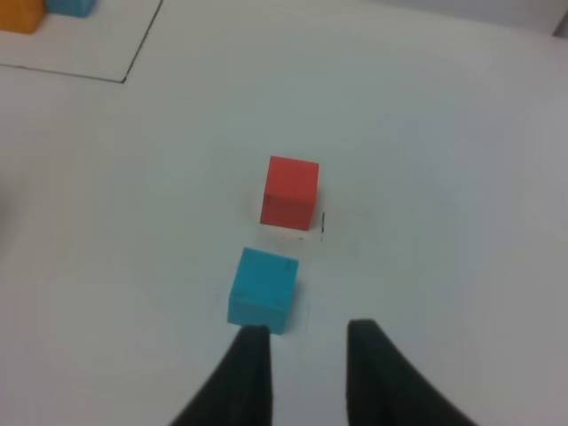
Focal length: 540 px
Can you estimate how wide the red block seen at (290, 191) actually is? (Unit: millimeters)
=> roughly 39 millimeters
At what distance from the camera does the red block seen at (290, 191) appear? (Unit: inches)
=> roughly 16.0 inches
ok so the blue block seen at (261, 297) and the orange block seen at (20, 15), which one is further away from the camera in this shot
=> the orange block
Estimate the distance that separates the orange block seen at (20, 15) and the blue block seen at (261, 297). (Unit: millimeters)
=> roughly 380 millimeters
